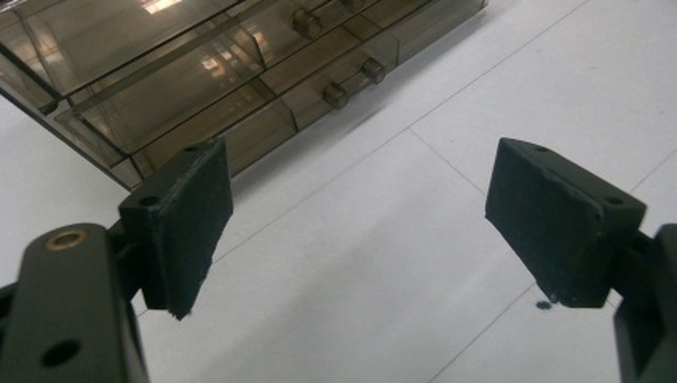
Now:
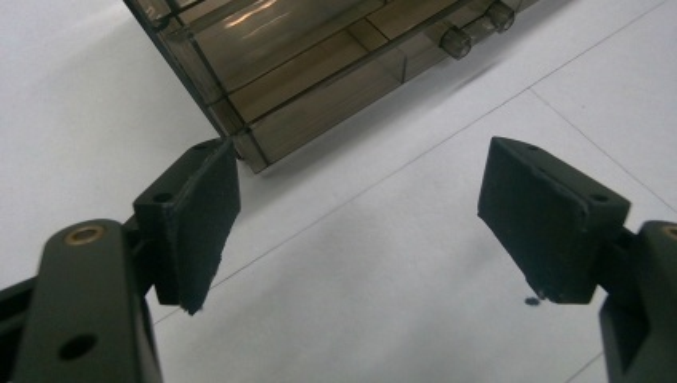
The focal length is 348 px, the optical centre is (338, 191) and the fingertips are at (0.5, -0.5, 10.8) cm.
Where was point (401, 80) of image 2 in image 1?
[296, 130]
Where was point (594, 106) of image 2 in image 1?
[461, 140]
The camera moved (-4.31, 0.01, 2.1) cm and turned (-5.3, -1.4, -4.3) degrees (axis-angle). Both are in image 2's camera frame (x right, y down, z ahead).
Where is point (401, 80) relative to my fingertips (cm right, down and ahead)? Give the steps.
Same point in image 1: (296, 130)
Lens distortion: small
With the camera's turn undone = (296, 130) rotated by (5.3, 1.4, 4.3) degrees = (310, 94)
Parallax in x = 310 - 401 = -91 px
Pixels from centre = 310 - 338 = -28 px
Depth = (focal length × move right - pixels from centre × move ahead) / parallax = (348 × (-4.31) - (-28) × 2.1) / (-91) = (-1499.88 - (-58.8)) / (-91) = -1441.08 / (-91) = 15.8 cm
Right of the camera = (x - centre x) × depth / focal length = (401 - 338) × 15.8 / 348 = 2.9 cm
Down from the camera = (y - centre y) × depth / focal length = (80 - 191) × 15.8 / 348 = -5.0 cm
Offset = (right, down, depth) - fingertips = (2.9, -5.0, 15.8) - (0.5, -0.5, 10.8) = (2.4, -4.5, 5.0) cm
If I closed now, would that point be between the fingertips? no
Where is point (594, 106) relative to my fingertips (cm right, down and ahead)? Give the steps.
Same point in image 1: (461, 140)
Lens distortion: small
With the camera's turn undone = (461, 140) rotated by (5.3, 1.4, 4.3) degrees = (478, 116)
Parallax in x = 478 - 594 = -116 px
Pixels from centre = 478 - 338 = 140 px
Depth = (focal length × move right - pixels from centre × move ahead) / parallax = (348 × (-4.31) - 140 × 2.1) / (-116) = (-1499.88 - 294) / (-116) = -1793.88 / (-116) = 15.5 cm
Right of the camera ≈ 11.6 cm
Down from the camera ≈ -3.8 cm
Offset = (right, down, depth) - fingertips = (11.6, -3.8, 15.5) - (0.5, -0.5, 10.8) = (11.1, -3.3, 4.7) cm
If I closed now, would that point be between the fingertips? no
